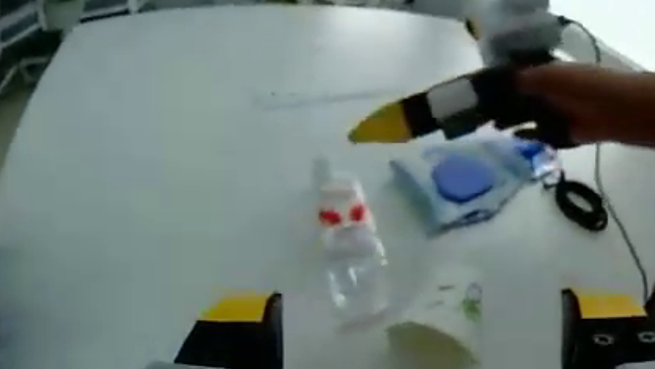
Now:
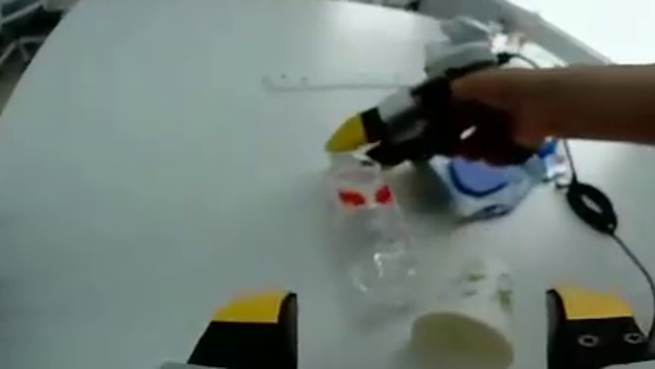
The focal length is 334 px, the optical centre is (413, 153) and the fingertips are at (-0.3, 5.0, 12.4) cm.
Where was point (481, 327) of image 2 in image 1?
[446, 336]
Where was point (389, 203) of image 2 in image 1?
[363, 220]
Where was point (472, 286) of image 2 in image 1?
[440, 296]
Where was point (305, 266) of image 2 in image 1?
[292, 275]
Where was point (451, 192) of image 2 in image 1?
[432, 200]
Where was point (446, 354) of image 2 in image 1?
[418, 361]
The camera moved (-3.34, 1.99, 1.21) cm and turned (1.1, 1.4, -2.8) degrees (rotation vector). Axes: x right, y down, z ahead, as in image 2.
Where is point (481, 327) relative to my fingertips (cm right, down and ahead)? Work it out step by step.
In image 1: (446, 336)
Lens distortion: too large to triangulate
Estimated depth ≈ 18.6 cm
Right of the camera ≈ 4.2 cm
Down from the camera ≈ 10.9 cm
From the fingertips = (right, down, depth) - fingertips = (4.2, 10.9, 18.6) - (-0.3, 5.0, 12.4) = (4.5, 5.9, 6.2) cm
Between the fingers? no
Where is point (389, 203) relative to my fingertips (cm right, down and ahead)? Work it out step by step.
In image 1: (363, 220)
Lens distortion: small
Without the rotation = (363, 220) rotated by (-1.1, -1.4, 2.8) degrees = (351, 224)
Parallax in x = 351 - 389 = -38 px
Pixels from centre = 351 - 413 = -62 px
Depth = (focal length · move right - pixels from centre · move ahead) / parallax = (334 · (-3.34) - (-62) · 1.21) / (-38) = (-1115.56 - (-75.02)) / (-38) = -1040.54 / (-38) = 27.4 cm
Right of the camera = (x - centre x) · depth / focal length = (389 - 413) · 27.4 / 334 = -2.0 cm
Down from the camera = (y - centre y) · depth / focal length = (203 - 153) · 27.4 / 334 = 4.1 cm
From the fingertips = (right, down, depth) - fingertips = (-2.0, 4.1, 27.4) - (-0.3, 5.0, 12.4) = (-1.7, -0.9, 15.0) cm
Between the fingers? no
